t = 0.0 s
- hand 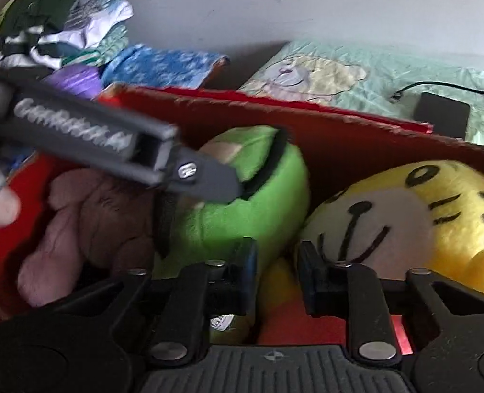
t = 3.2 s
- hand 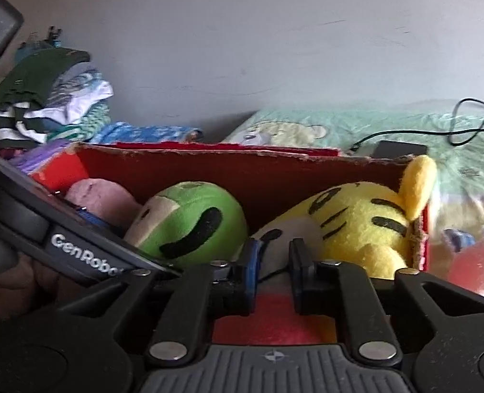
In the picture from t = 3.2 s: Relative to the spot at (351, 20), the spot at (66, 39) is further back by 0.302 m.
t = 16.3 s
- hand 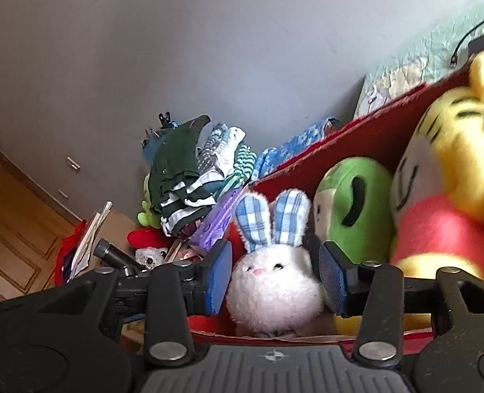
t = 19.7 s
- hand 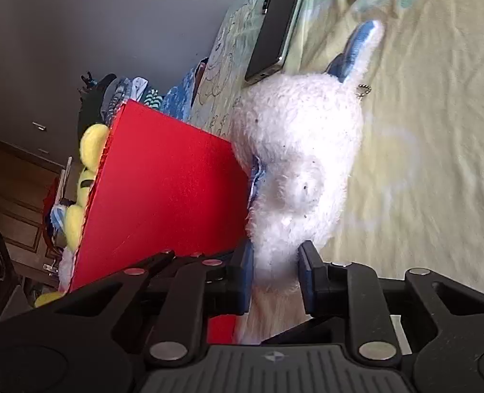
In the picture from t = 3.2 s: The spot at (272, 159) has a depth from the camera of 0.225 m.
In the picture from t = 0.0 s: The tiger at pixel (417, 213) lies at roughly 0.140 m from the camera.
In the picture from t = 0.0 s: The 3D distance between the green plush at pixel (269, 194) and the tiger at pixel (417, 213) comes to 0.071 m.
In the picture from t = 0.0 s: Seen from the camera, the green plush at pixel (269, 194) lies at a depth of 0.174 m.
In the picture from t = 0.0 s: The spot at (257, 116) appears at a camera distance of 0.226 m.
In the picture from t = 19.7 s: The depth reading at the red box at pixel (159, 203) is 0.256 m.
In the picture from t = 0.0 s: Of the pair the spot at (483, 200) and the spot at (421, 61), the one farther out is the spot at (421, 61).
